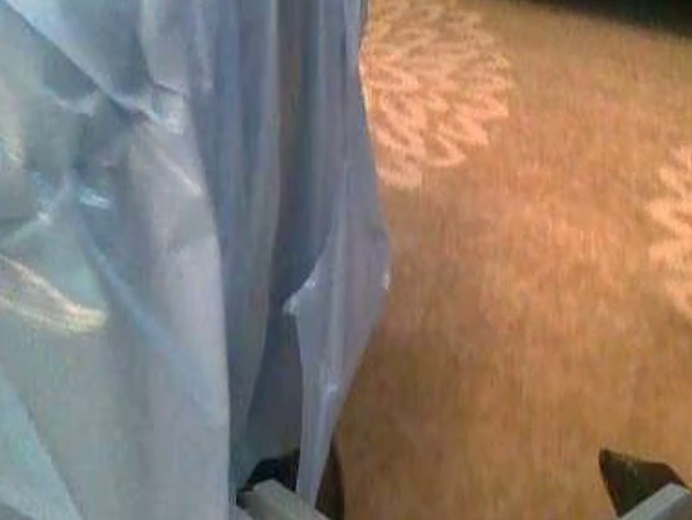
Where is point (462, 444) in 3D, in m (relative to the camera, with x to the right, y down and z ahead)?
(0.073, 0.087, 0.369)

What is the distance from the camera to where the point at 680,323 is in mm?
417

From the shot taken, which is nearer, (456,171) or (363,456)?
(363,456)

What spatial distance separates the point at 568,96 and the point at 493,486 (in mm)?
383

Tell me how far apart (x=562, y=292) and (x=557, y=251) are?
3.7cm

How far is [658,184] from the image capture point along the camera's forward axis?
522 millimetres

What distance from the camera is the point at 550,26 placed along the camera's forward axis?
27.72 inches

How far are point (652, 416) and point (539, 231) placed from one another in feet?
0.518

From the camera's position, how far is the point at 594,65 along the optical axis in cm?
65.0

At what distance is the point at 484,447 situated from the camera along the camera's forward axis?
1.198 ft

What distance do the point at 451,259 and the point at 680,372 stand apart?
0.181m

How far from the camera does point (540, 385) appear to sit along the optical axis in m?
0.392

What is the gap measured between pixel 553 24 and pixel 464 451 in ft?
1.618

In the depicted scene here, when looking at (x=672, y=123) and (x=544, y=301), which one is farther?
(x=672, y=123)

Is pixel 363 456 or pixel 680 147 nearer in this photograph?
pixel 363 456

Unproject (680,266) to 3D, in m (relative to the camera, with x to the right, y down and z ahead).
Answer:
(0.270, 0.004, 0.454)

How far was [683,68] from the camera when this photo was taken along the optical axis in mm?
643

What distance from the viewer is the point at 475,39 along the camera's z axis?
687mm

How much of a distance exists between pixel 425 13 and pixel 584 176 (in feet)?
0.928

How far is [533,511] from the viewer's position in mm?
336

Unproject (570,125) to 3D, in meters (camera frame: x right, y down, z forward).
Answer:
(0.227, -0.102, 0.584)
